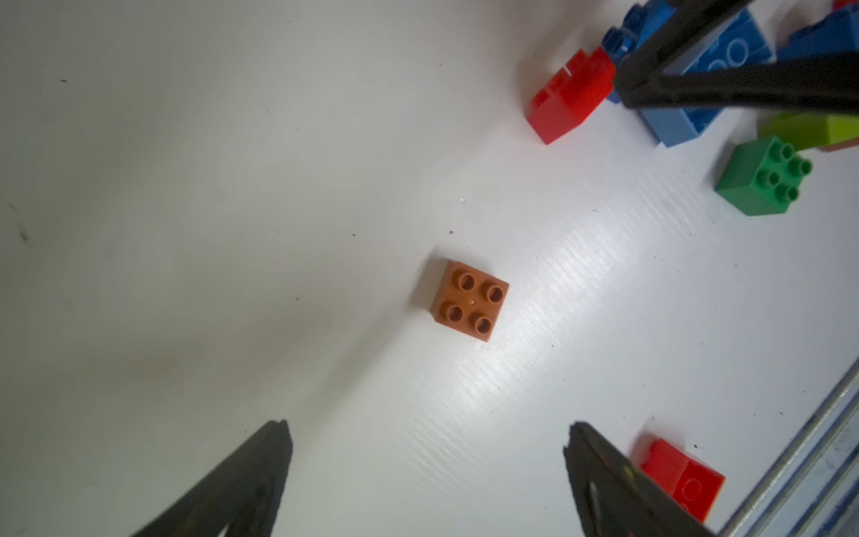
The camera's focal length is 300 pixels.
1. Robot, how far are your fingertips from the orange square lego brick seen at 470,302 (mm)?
I'd put it at 72 mm.
